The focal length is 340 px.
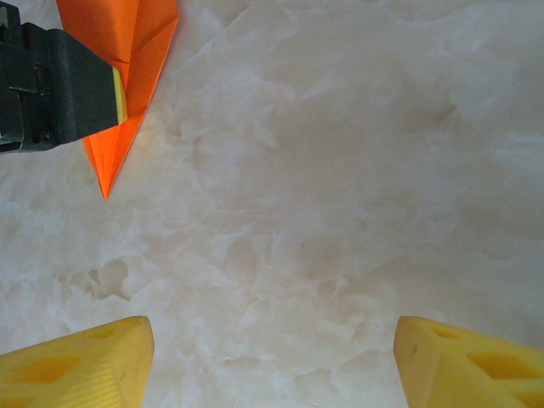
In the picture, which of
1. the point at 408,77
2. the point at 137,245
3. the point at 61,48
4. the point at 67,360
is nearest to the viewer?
the point at 67,360

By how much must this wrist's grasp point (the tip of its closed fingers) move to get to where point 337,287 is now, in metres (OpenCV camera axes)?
(0.030, 0.002, 0.061)

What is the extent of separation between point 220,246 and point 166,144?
0.081 meters

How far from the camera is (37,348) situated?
7.1cm

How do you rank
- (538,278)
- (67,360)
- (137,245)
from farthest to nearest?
(137,245) > (538,278) > (67,360)

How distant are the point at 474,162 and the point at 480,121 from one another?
0.058 ft

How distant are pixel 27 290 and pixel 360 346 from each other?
0.268m

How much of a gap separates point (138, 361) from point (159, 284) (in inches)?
4.91

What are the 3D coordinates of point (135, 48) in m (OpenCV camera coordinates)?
(-0.099, -0.115, 0.240)

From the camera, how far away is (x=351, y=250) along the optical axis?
0.506 feet

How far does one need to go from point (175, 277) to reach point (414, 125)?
0.153 metres

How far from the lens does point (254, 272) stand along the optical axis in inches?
6.91

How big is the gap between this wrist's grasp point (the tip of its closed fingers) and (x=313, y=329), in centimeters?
7.0

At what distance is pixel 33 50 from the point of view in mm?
167

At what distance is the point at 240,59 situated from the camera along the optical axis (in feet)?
0.658

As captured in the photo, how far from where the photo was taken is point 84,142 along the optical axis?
0.743 ft

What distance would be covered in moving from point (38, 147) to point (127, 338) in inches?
5.56

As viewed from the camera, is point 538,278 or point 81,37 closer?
point 538,278

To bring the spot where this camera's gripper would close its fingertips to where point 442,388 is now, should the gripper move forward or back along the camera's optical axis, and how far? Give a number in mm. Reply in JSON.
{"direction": "back", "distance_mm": 24}

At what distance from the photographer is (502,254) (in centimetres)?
12.7

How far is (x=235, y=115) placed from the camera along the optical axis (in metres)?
0.197

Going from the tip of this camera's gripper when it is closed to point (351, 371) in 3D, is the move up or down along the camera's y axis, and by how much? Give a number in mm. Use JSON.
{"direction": "down", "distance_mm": 37}

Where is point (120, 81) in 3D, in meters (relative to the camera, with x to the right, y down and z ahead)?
(-0.097, -0.081, 0.212)

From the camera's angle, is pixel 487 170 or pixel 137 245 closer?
pixel 487 170

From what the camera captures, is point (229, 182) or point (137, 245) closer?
point (229, 182)

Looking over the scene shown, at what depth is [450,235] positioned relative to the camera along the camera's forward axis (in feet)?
0.448

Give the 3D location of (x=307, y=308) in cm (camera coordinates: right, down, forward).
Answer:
(1.7, 4.8, 16.0)
